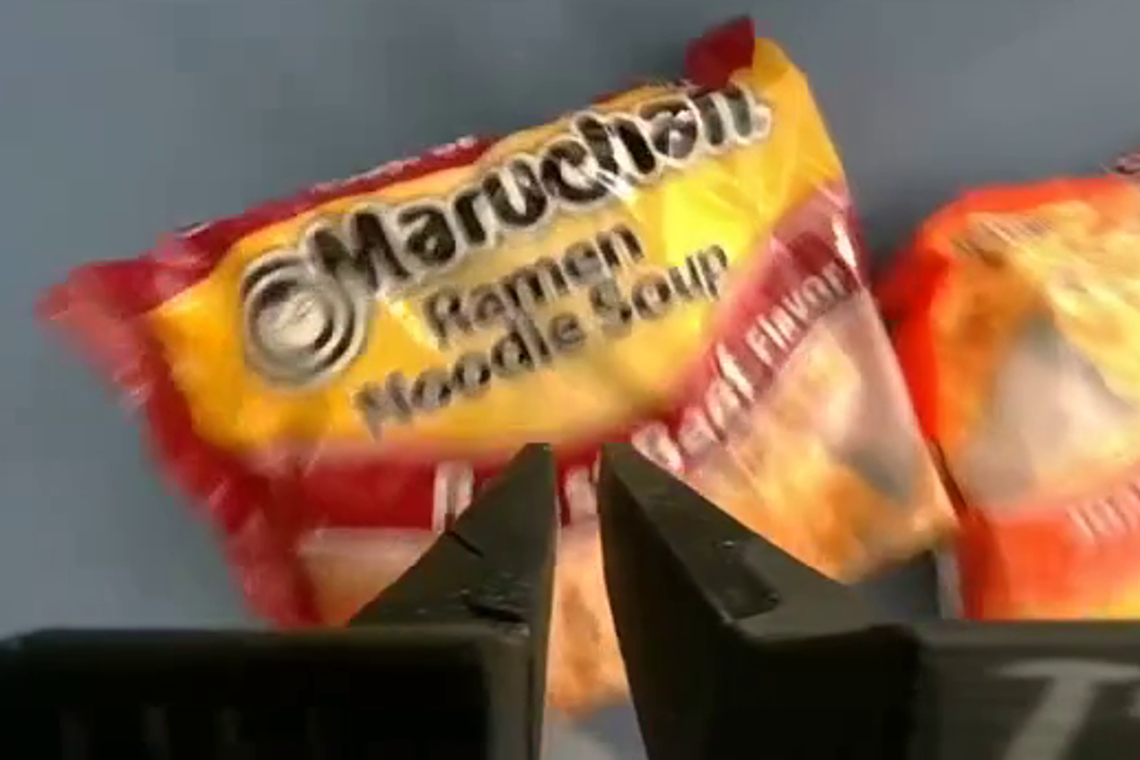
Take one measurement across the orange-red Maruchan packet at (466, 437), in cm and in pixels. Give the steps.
Physical size ~ 12.3 cm
Opposite edges: (222, 529), (866, 288)
Size in the image = sqrt((866 - 222)**2 + (529 - 288)**2) = 688 px
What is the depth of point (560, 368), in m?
0.117
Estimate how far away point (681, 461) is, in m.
0.118
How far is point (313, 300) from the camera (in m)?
0.118
